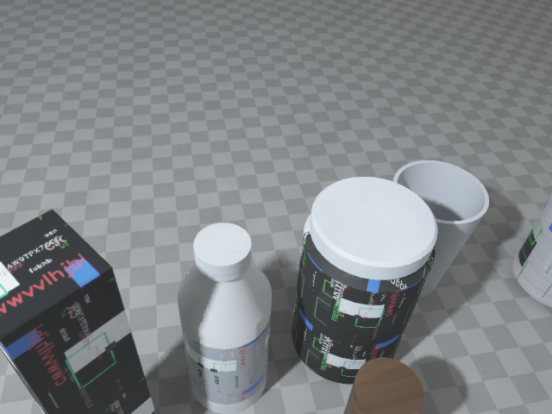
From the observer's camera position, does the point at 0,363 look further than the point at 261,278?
Yes

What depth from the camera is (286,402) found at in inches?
13.69

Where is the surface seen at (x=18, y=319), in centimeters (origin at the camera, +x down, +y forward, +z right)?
(3.9, 17.1, -8.9)

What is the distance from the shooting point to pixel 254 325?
0.274 metres

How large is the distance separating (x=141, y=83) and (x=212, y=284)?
1.495ft

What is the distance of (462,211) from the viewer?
0.391 metres

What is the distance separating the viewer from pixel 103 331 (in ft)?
0.679

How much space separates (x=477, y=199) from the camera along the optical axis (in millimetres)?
372

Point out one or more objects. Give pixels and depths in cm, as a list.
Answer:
- bottle [225, 320]: 26.7 cm

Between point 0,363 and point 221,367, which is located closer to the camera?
point 221,367

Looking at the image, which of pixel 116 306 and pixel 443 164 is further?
pixel 443 164

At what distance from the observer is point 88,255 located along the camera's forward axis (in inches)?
7.59

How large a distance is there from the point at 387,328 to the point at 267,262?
0.154 m

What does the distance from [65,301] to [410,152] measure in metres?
0.456

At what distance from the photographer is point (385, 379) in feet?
0.913

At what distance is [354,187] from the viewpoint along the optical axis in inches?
12.12

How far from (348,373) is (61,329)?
215 millimetres

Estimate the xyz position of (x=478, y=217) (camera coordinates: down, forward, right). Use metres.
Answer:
(0.008, 0.345, 0.142)
